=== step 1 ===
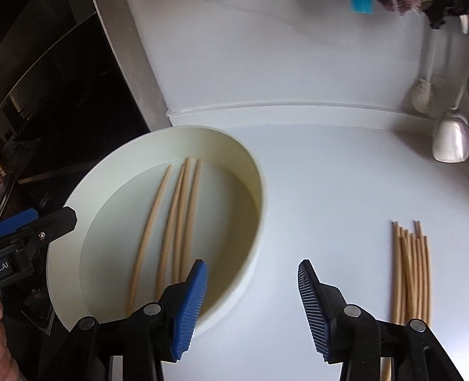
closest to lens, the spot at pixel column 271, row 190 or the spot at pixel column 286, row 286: The spot at pixel column 286, row 286
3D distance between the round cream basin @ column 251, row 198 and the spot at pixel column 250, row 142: 5.6 in
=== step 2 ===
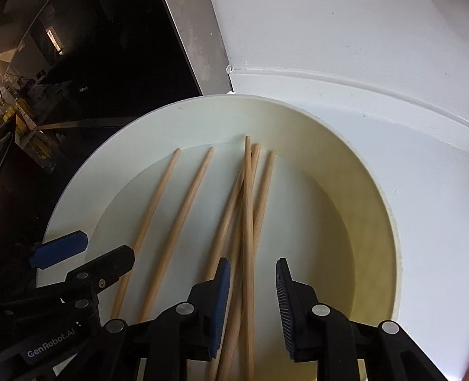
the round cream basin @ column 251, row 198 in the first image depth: 10.6 in
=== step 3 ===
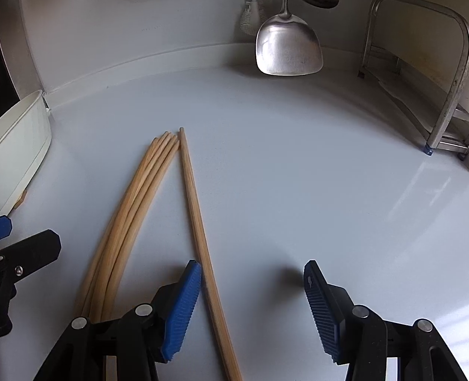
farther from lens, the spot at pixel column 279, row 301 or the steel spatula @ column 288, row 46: The steel spatula @ column 288, row 46
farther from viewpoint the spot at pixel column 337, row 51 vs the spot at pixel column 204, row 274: The spot at pixel column 337, row 51
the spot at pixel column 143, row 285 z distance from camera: 4.8 in
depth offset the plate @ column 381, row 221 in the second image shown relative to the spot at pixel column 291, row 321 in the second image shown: 1.5 in
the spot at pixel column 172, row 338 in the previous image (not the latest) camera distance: 2.4 in
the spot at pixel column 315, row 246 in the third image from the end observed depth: 9.4 in
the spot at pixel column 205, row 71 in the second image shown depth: 10.1 in
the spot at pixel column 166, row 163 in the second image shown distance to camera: 9.5 in
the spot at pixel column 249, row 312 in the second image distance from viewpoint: 5.5 in
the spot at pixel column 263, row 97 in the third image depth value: 10.2 in
